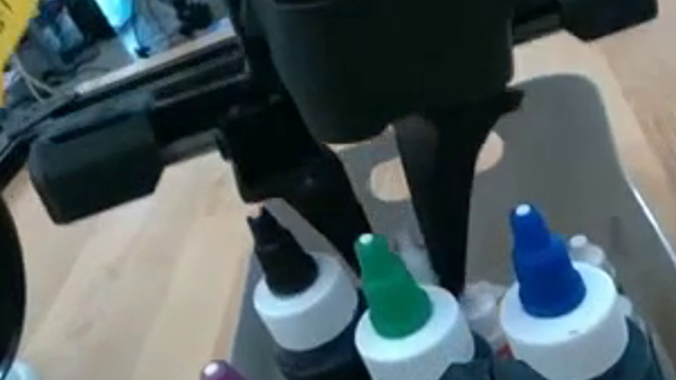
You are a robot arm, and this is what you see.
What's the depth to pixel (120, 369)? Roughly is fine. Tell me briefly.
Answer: The estimated depth of pixel (120, 369) from the camera is 39 cm.
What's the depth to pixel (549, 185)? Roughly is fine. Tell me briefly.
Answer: The estimated depth of pixel (549, 185) from the camera is 30 cm.
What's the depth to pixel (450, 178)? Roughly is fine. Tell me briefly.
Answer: The estimated depth of pixel (450, 178) from the camera is 22 cm.
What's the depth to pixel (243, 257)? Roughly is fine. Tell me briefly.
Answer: The estimated depth of pixel (243, 257) from the camera is 43 cm.
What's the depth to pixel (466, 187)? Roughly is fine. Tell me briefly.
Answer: The estimated depth of pixel (466, 187) from the camera is 22 cm.
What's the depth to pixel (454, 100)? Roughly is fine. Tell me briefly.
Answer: The estimated depth of pixel (454, 100) from the camera is 16 cm.
